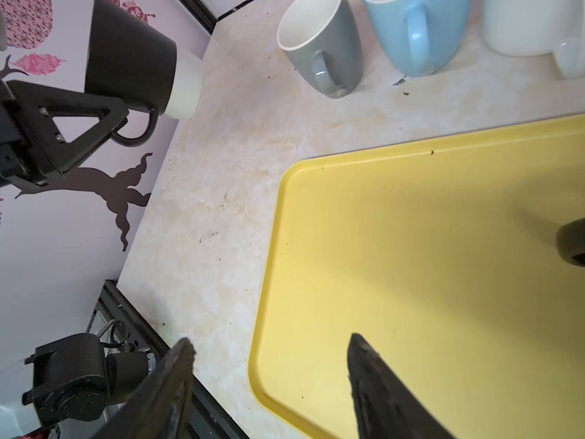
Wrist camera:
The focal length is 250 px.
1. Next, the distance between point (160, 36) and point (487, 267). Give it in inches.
13.9
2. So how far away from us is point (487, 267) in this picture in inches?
8.3
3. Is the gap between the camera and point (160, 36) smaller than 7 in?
No
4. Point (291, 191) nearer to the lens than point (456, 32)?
No
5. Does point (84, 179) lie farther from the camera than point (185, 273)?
Yes
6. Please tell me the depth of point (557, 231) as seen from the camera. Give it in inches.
7.7
